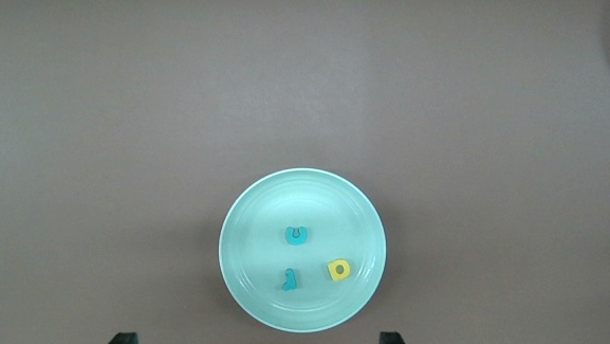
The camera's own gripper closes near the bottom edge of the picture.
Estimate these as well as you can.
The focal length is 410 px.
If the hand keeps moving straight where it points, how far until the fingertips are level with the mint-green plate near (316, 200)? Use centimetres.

Looks like 33.8 centimetres.

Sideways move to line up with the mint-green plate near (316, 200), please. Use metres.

That's 0.047 metres to the right.

